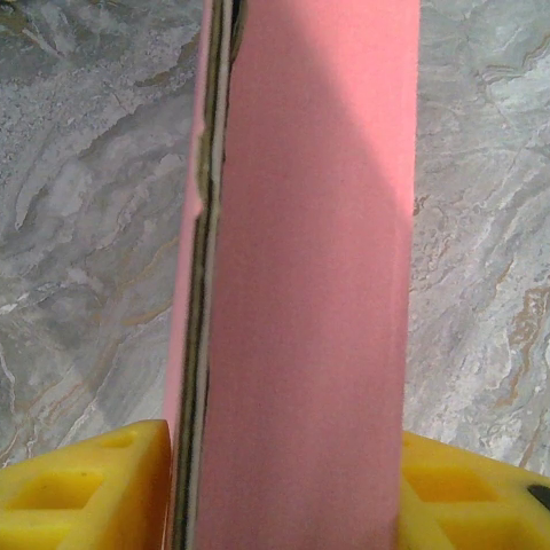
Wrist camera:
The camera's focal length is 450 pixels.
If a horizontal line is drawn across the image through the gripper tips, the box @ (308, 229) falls above it.
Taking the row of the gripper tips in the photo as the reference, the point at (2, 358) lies above it.
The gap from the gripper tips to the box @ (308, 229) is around 0.052 m.
